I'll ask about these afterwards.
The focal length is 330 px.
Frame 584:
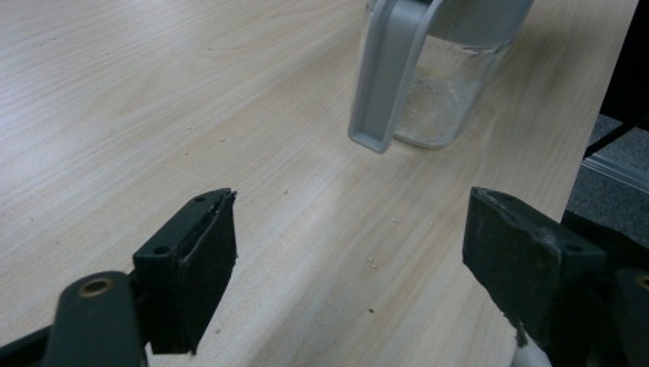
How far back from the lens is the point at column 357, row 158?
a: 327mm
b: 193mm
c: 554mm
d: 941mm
b
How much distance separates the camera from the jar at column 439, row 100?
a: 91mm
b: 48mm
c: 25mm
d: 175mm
d
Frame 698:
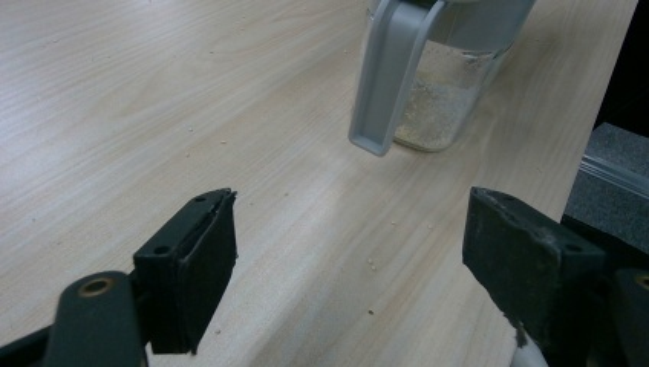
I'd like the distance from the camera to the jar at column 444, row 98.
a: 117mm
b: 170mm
b
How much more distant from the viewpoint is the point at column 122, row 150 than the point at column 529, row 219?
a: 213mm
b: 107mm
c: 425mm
b
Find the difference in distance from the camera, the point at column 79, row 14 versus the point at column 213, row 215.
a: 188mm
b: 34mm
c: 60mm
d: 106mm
a
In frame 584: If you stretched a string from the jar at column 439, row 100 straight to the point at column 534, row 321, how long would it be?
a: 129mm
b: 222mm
a
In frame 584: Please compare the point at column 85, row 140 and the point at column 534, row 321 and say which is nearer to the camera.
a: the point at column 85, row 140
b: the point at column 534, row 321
b
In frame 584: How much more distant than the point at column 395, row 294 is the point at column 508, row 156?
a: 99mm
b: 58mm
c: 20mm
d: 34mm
b
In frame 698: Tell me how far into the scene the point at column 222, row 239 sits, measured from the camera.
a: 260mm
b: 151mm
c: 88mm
c
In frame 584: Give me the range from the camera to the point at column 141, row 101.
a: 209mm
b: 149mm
a
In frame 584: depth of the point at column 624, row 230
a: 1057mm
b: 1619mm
a
